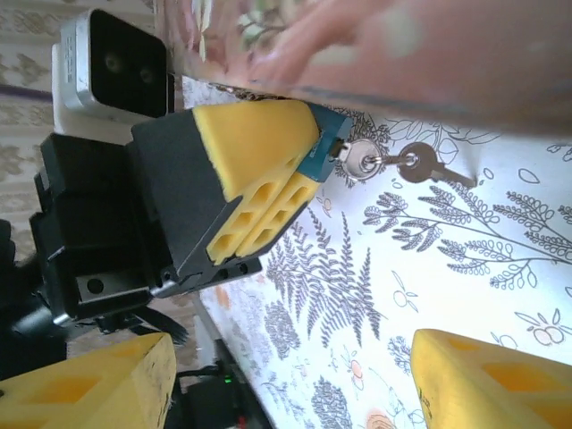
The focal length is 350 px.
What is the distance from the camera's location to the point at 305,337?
10.48 inches

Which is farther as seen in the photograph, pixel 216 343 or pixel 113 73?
pixel 216 343

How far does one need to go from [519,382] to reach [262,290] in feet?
0.92

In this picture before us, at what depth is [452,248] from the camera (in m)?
0.14

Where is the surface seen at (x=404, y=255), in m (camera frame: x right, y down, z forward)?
(0.053, 0.019, 0.160)

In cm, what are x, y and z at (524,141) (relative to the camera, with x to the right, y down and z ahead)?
(7.3, -2.3, 10.8)

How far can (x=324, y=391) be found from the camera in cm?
24.7

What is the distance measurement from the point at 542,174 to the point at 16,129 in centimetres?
70.4

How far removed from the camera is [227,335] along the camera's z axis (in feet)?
1.61

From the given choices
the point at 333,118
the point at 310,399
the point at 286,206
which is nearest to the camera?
the point at 333,118

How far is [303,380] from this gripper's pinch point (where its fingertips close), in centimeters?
20.8

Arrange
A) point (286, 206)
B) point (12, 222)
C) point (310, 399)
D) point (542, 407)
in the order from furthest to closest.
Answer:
point (12, 222), point (310, 399), point (286, 206), point (542, 407)

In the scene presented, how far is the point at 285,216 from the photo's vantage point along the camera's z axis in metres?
0.15

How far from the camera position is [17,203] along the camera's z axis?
57.9 centimetres

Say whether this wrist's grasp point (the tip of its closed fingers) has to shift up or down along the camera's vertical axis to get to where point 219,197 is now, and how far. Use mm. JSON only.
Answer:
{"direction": "up", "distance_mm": 41}

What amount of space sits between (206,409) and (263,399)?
3.17 inches

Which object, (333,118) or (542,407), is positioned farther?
(333,118)

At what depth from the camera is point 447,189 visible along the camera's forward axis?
0.444 feet

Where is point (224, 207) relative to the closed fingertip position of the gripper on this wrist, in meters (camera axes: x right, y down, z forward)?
(-0.021, -0.038, 0.017)

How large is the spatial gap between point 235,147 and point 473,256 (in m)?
0.09

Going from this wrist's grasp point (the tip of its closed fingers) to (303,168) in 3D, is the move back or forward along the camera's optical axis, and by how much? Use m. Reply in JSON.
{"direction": "forward", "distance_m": 0.030}

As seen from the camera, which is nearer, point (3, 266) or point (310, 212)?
point (3, 266)

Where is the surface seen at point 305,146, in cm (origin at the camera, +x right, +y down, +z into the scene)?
(0.5, -2.2, 11.5)

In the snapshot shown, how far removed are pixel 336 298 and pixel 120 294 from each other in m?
0.13

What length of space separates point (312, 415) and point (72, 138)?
0.830 feet

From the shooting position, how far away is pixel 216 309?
0.54 m

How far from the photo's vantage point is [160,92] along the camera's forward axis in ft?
0.57
